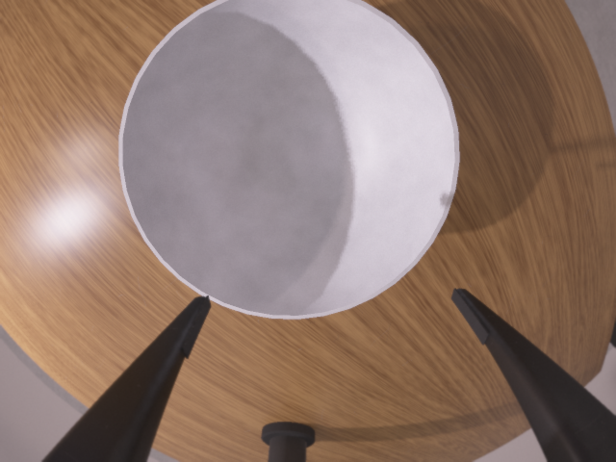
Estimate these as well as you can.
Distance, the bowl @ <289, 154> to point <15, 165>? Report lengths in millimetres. 351 millimetres
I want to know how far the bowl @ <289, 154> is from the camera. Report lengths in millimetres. 194 millimetres
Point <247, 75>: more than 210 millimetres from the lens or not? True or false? False
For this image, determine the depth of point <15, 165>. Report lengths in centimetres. 18.9 centimetres
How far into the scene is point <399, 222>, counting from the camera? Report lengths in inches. 6.6 inches
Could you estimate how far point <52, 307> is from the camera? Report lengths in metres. 0.277 metres
